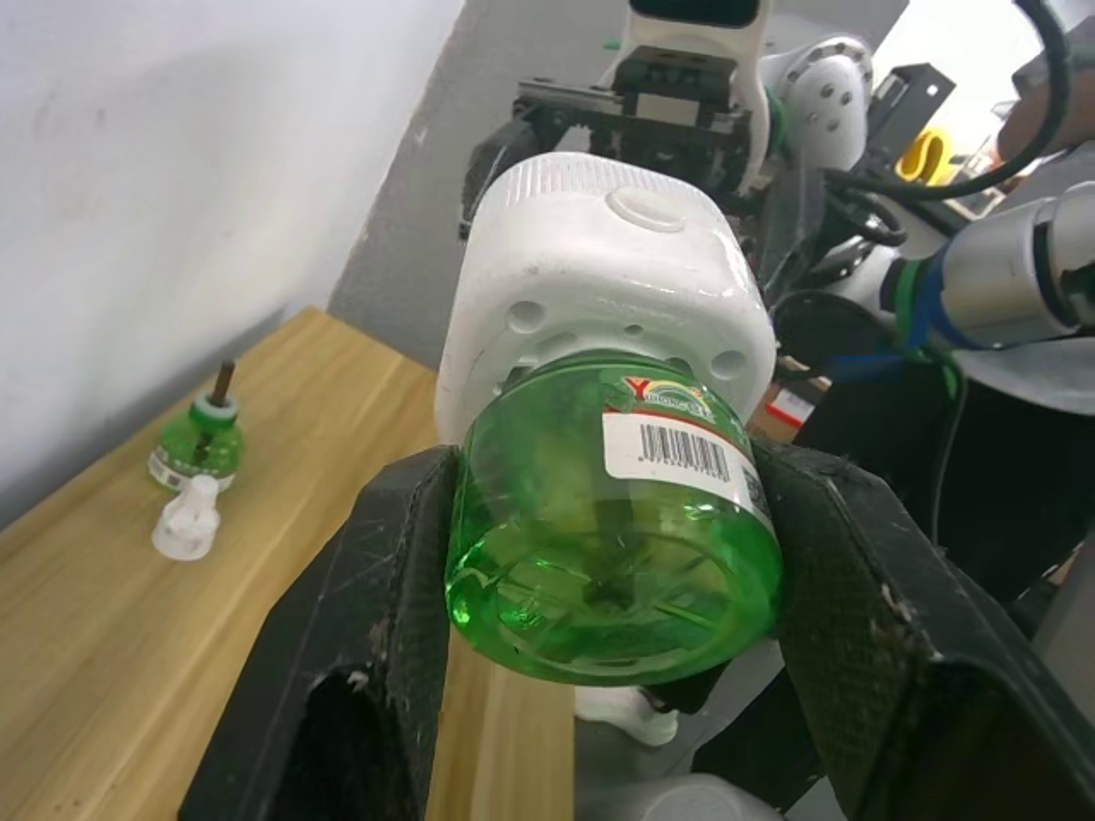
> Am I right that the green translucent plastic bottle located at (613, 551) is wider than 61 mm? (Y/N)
N.
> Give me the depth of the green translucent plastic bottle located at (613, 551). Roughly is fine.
It's roughly 7 cm from the lens.
